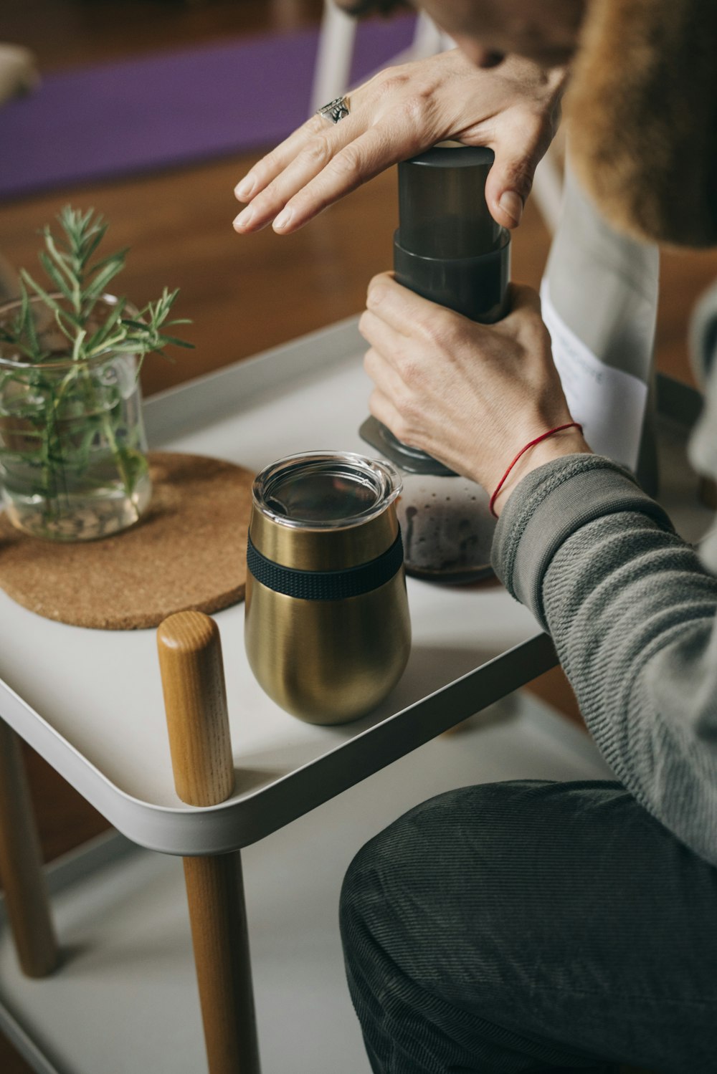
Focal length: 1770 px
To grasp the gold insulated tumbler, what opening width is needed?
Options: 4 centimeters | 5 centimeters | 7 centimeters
7 centimeters

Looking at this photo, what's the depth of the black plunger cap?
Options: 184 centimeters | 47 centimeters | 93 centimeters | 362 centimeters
93 centimeters

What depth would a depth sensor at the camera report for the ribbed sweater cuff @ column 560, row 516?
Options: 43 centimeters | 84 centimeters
84 centimeters

